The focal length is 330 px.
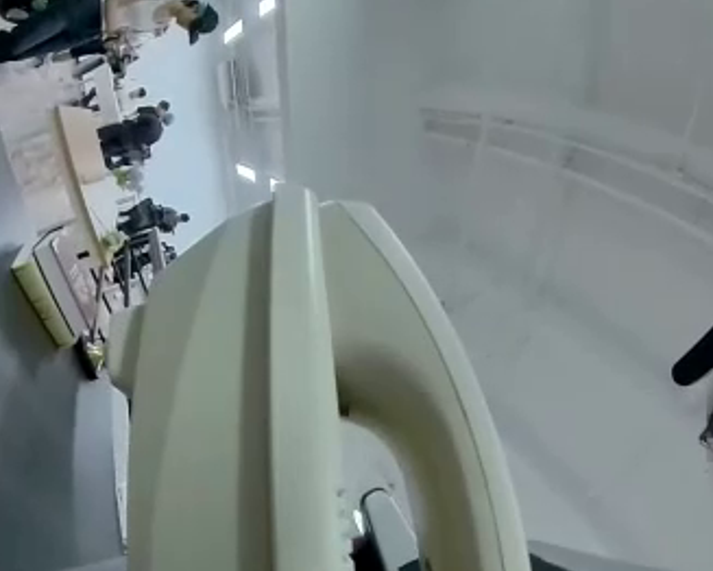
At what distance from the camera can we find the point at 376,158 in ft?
10.21

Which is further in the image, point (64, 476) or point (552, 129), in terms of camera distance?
point (552, 129)

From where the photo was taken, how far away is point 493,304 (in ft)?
10.20

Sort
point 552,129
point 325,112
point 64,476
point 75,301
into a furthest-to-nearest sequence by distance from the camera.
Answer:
point 325,112 > point 552,129 > point 75,301 > point 64,476

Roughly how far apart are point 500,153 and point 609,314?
148.9 cm

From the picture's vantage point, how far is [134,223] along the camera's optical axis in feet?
13.54

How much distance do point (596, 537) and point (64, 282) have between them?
14.401ft

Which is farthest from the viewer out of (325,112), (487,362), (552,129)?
(487,362)

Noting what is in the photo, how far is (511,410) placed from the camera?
3.11 m

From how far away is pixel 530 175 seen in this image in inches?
99.29

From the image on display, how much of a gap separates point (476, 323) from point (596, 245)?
4.734ft

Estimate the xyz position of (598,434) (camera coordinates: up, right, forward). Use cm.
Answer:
(-115.7, 216.7, 235.1)

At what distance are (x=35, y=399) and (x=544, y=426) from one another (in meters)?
3.62

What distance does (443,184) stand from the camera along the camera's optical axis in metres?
3.32

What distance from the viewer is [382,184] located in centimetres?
326.6

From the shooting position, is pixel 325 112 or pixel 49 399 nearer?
pixel 49 399

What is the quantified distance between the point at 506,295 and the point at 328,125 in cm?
211.7

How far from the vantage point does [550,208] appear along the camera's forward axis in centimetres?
243.9

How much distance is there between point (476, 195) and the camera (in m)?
3.04

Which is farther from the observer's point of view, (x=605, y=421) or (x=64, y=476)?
(x=605, y=421)

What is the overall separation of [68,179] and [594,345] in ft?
11.30

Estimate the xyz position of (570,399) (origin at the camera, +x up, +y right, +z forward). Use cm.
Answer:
(-90.4, 192.9, 255.9)

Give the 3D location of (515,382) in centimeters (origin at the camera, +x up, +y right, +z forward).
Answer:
(-88.8, 160.1, 303.1)
